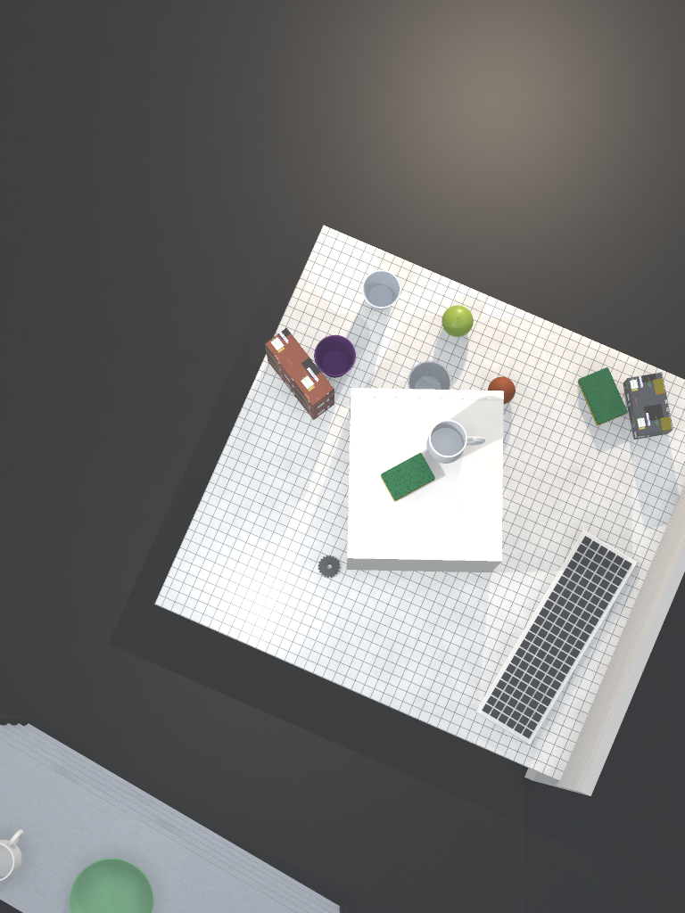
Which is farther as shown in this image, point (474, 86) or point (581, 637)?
point (474, 86)

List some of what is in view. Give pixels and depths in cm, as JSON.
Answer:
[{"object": "cup", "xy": [429, 376], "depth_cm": 464.8}, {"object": "keyboard", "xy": [557, 637], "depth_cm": 457.4}]

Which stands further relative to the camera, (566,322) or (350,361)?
(566,322)

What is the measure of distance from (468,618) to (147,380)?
125.0 cm

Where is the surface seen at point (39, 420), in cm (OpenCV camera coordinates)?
(-73.5, -8.8, 545.1)

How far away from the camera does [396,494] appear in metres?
4.275

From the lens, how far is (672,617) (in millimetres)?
5398

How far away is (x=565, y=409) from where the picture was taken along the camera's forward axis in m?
4.645

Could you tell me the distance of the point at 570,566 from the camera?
458.9cm

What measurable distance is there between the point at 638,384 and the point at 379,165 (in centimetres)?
122.1

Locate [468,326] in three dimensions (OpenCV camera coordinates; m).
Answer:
(0.259, -0.267, 4.615)

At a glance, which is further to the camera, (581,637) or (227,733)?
(227,733)

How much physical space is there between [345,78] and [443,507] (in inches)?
64.41

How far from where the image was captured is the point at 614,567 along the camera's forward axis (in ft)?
15.055

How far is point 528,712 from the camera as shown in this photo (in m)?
4.553

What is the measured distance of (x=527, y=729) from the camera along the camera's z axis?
4.549 meters

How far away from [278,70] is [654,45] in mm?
933

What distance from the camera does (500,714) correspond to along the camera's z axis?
14.945ft
